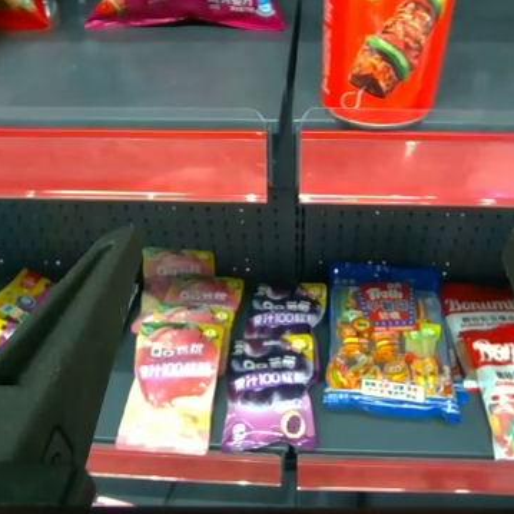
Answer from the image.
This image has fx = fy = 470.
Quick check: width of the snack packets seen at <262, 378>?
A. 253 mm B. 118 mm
B. 118 mm
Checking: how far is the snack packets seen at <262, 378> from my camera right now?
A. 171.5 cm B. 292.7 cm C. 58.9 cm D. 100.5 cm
C. 58.9 cm
